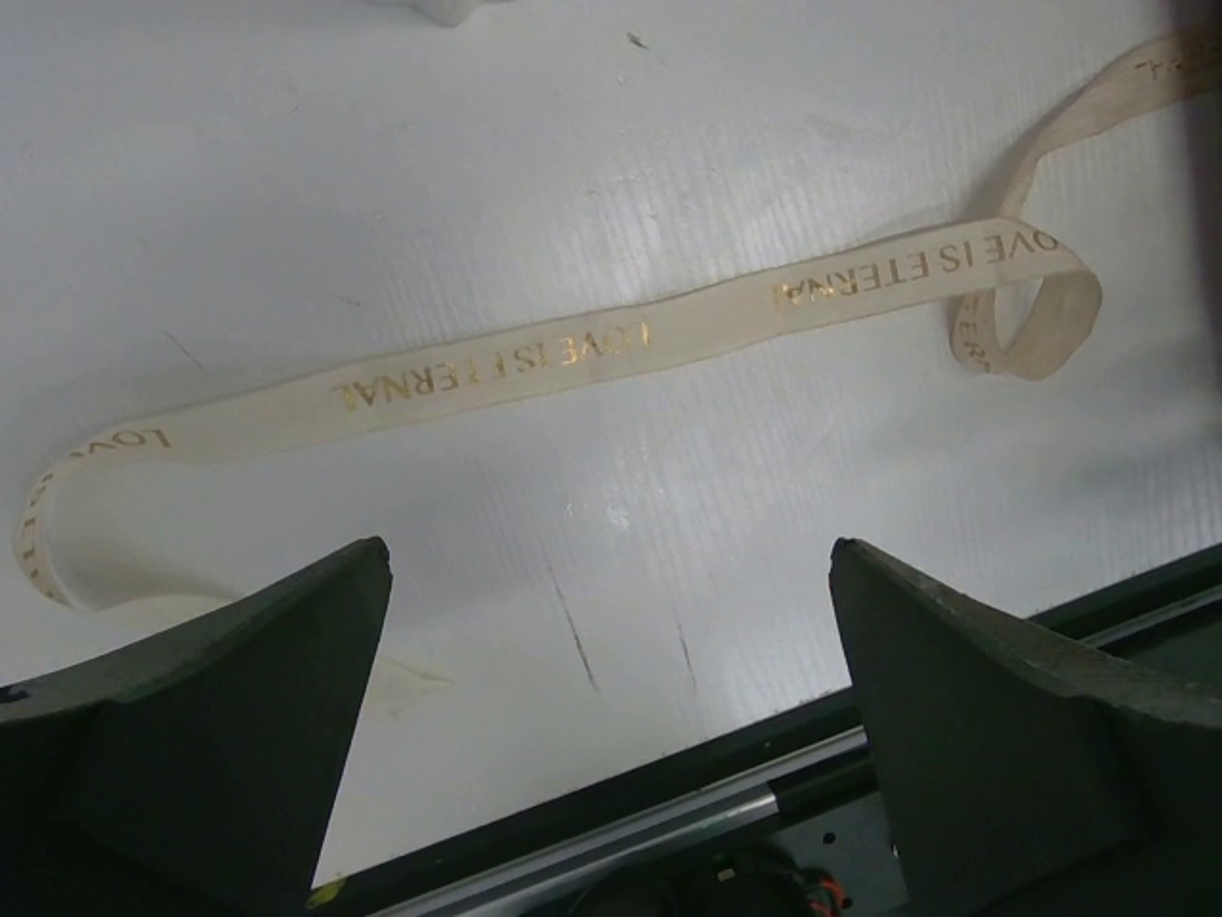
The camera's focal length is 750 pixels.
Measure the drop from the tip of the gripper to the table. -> 13.3 cm.
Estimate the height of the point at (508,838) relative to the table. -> 0.0 cm.
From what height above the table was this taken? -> 27.1 cm.
